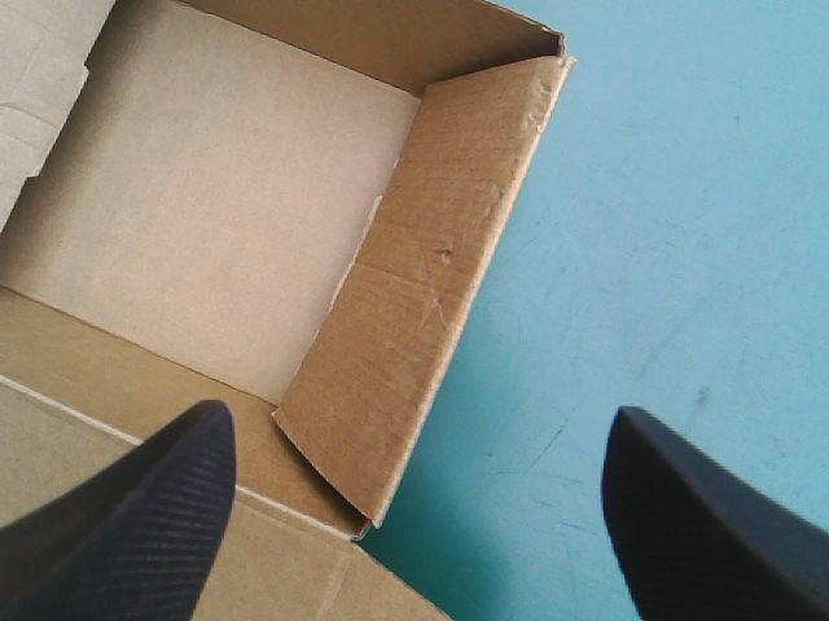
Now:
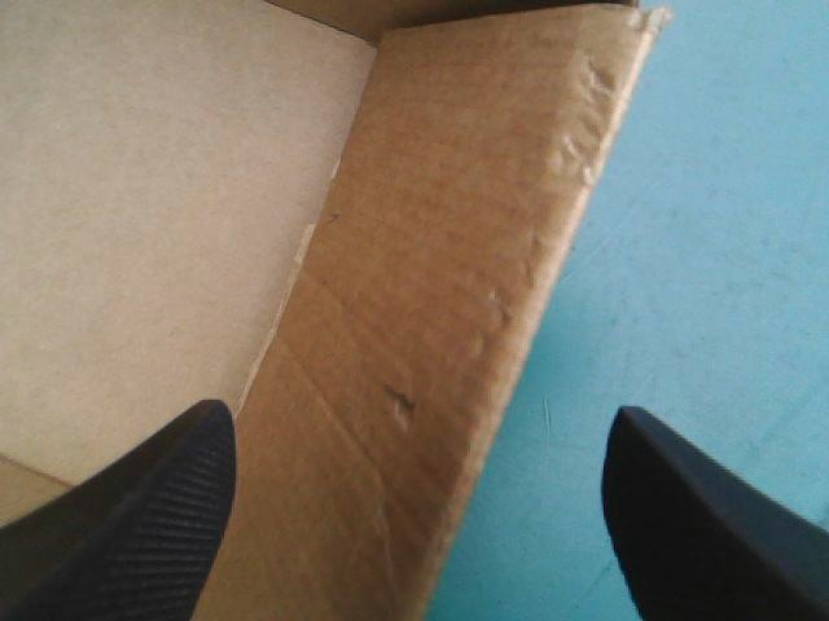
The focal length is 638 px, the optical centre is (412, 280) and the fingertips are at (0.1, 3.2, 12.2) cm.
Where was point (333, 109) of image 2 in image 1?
[389, 133]
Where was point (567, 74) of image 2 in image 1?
[530, 87]
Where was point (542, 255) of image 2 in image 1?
[518, 164]
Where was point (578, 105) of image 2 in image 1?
[535, 100]
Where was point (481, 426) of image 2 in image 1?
[489, 242]
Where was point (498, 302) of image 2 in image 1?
[497, 189]
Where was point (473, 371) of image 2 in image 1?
[486, 221]
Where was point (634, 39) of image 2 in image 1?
[559, 70]
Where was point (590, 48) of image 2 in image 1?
[540, 75]
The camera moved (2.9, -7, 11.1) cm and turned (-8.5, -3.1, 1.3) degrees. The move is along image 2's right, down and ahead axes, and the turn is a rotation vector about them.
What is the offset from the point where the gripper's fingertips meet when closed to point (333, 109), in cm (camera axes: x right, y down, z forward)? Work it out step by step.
Same point in image 1: (389, 133)
Lens distortion: small
Corrected for the turn = (389, 133) rotated by (8.5, 3.1, -1.3) degrees = (419, 29)
Disparity in x = 419 − 333 = 86 px
Pixels from centre = 419 − 412 = 7 px
Depth = (focal length × move right − pixels from centre × move ahead) ÷ disparity = (638 × 2.9 − 7 × 11.1) ÷ 86 = (1850.2 − 77.7) ÷ 86 = 1772.5 ÷ 86 = 20.6 cm
Right of the camera = (x − centre x) × depth ÷ focal length = (333 − 412) × 20.6 ÷ 638 = -2.6 cm
Down from the camera = (y − centre y) × depth ÷ focal length = (109 − 280) × 20.6 ÷ 638 = -5.5 cm
From the fingertips = (right, down, depth) − fingertips = (-2.6, -5.5, 20.6) − (0.1, 3.2, 12.2) = (-2.7, -8.7, 8.4) cm
Would the fingertips close on that exact spot? no
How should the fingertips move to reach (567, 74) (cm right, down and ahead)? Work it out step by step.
Same point in image 1: (530, 87)
Lens distortion: small
Corrected for the turn = (530, 87) rotated by (8.5, 3.1, -1.3) degrees = (568, -28)
Disparity in y = -28 − 74 = -102 px
Pixels from centre = -28 − 280 = -308 px
Depth = (focal length × move down − pixels from centre × move ahead) ÷ disparity = (638 × (-7) − (-308) × 11.1) ÷ (-102) = (-4466 − (-3418.8)) ÷ (-102) = -1047.2 ÷ (-102) = 10.3 cm
Right of the camera = (x − centre x) × depth ÷ focal length = (567 − 412) × 10.3 ÷ 638 = 2.5 cm
Down from the camera = (y − centre y) × depth ÷ focal length = (74 − 280) × 10.3 ÷ 638 = -3.3 cm
From the fingertips = (right, down, depth) − fingertips = (2.5, -3.3, 10.3) − (0.1, 3.2, 12.2) = (2.4, -6.5, -1.9) cm
Would the fingertips close on that exact spot? no
